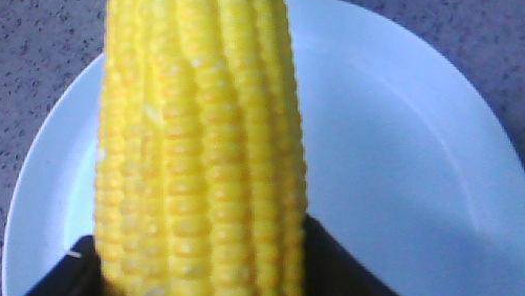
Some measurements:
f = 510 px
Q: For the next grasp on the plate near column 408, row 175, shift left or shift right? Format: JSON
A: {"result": "right"}
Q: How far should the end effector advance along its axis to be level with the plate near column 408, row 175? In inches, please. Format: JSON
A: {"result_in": 2.7}
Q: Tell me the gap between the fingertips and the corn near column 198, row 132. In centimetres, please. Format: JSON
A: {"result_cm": 4.0}
